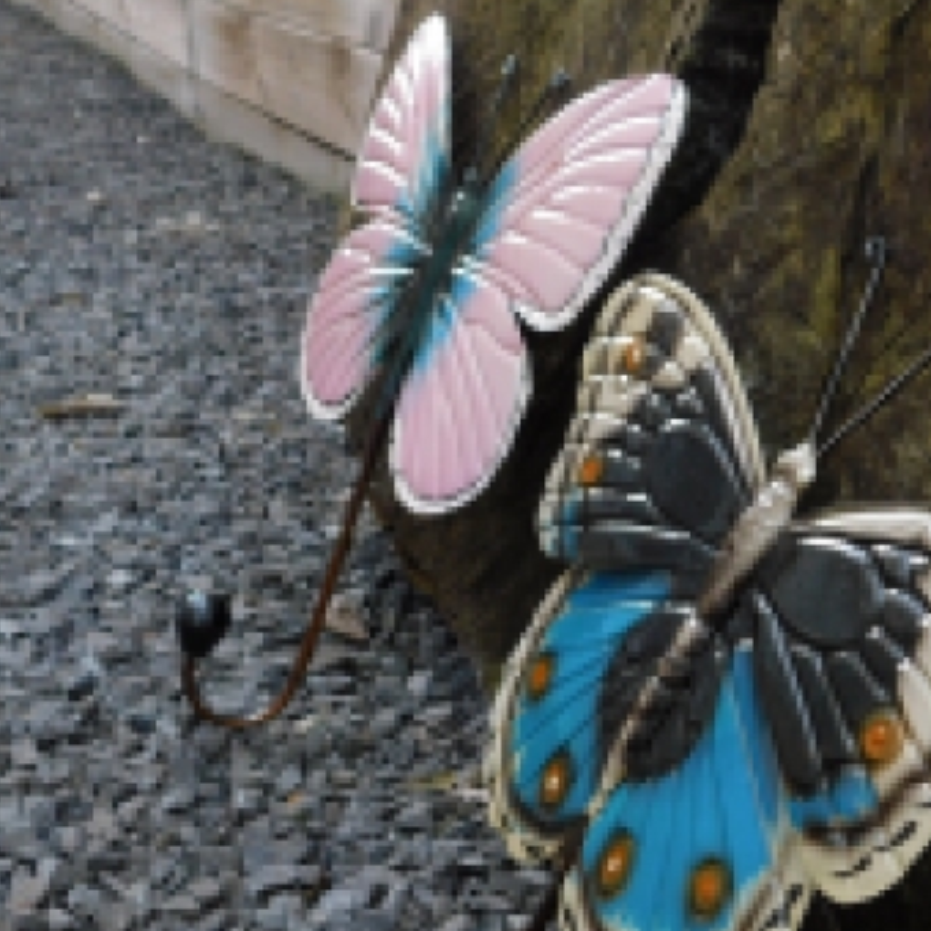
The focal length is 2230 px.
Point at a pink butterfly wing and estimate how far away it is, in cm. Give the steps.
Pixel: (390, 228)
Edge pixels: (321, 417), (442, 20)
Size in pixels = √((442 − 321)² + (417 − 20)²) = 415 px
Actual size ≈ 9.2 cm
Distance = focal length × actual size ÷ size in pixels = 2230 × 9.2 ÷ 415 = 49.4 cm
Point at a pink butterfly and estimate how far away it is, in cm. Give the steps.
Pixel: (472, 264)
Edge pixels: (395, 488), (609, 83)
Size in pixels = √((609 − 395)² + (488 − 83)²) = 458 px
Actual size ≈ 9.4 cm
Distance = focal length × actual size ÷ size in pixels = 2230 × 9.4 ÷ 458 = 45.8 cm
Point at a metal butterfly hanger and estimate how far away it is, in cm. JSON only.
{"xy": [748, 688], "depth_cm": 35.8}
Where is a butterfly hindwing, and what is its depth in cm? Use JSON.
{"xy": [688, 883], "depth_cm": 35.5}
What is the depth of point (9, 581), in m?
0.567
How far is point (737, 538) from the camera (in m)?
0.363
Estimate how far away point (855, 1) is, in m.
0.398
